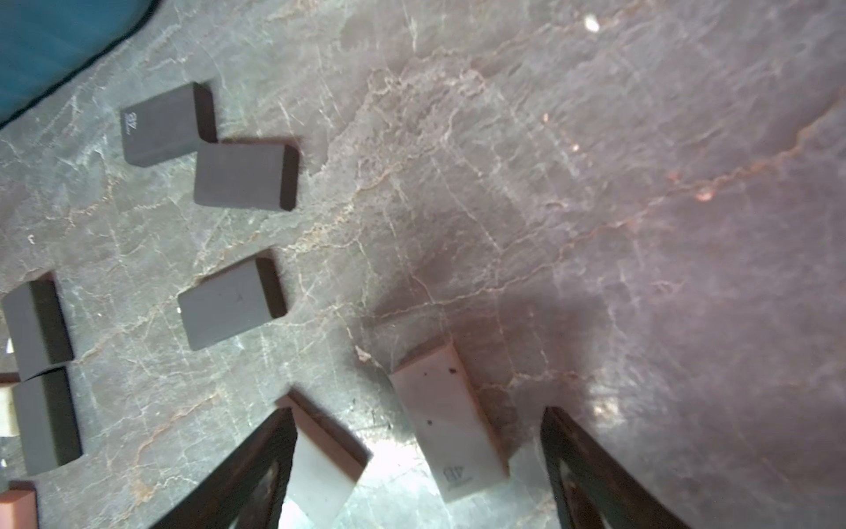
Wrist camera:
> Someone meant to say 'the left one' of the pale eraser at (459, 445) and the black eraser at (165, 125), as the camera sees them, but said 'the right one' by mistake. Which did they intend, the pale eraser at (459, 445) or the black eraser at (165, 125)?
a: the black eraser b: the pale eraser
a
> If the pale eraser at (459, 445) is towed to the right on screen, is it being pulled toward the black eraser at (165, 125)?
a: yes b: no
b
